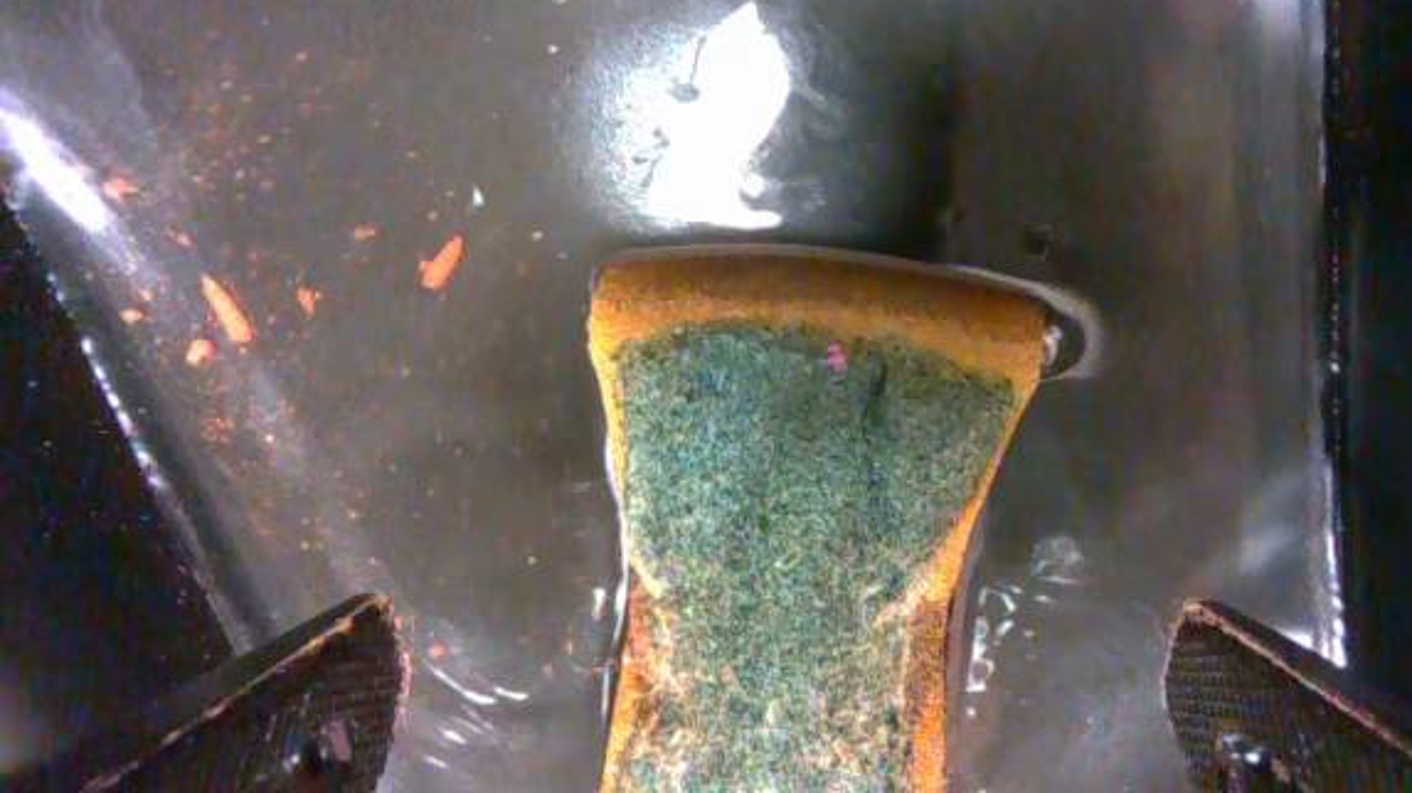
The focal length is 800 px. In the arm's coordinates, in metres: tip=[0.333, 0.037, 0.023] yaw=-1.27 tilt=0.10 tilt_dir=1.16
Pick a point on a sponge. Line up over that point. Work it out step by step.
Sponge: at (819, 378)
Going straight down, the gripper lands at: (780, 635)
Offset right in the picture: about 0.004 m
Offset up in the picture: about 0.032 m
Picture right, in the arm's axes = (cos(yaw), sin(yaw)) = (cos(-1.27), sin(-1.27)) = (0.296, -0.955)
Picture up, in the arm's axes = (-sin(yaw), cos(yaw)) = (0.955, 0.296)
Move = offset right * picture right + offset up * picture up = 0.004 * (0.296, -0.955) + 0.032 * (0.955, 0.296) = (0.032, 0.006) m
Target = tip + move = (0.333, 0.037) + (0.032, 0.006) = (0.365, 0.043) m
Distance to move = sqrt(0.032^2 + 0.006^2) = 0.033 m
Lined up to begin with (within 0.02 m)? 0.033 >= 0.02, so no
